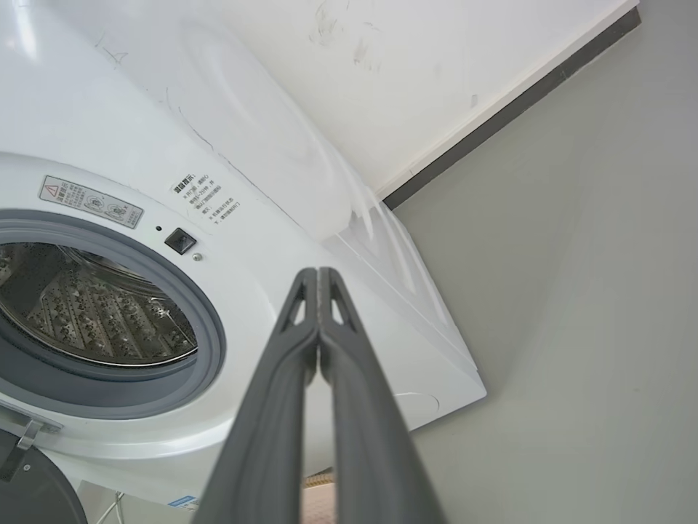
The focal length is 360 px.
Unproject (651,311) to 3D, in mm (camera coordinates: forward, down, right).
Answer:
(493, 65, 391)

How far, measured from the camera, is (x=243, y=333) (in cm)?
41.9

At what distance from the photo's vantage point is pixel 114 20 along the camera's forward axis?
0.257 metres

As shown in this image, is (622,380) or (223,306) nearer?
(223,306)

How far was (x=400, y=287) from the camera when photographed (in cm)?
48.6

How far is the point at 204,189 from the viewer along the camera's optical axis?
0.283 m

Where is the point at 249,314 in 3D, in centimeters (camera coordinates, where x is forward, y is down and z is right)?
(40.1, 6.0, -11.4)

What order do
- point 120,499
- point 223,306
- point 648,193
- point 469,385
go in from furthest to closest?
point 120,499 → point 648,193 → point 469,385 → point 223,306

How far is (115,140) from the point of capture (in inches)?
9.81

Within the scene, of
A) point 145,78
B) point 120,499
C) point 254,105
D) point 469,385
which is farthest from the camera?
point 120,499

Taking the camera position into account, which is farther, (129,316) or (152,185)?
(129,316)

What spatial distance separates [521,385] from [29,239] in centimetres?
62.8

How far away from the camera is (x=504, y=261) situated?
0.690m

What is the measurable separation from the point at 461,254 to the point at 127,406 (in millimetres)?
657

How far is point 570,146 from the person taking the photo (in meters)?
0.747

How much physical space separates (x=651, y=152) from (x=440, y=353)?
51.2 centimetres

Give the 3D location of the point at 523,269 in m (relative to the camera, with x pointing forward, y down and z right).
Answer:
(0.656, 0.013, 0.301)

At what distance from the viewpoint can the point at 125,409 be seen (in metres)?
0.484

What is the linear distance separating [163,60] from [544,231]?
645mm

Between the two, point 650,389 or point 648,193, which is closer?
point 650,389

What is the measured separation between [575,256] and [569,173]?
0.197 m

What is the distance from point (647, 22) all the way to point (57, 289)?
4.466ft

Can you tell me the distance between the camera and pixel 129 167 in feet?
0.859
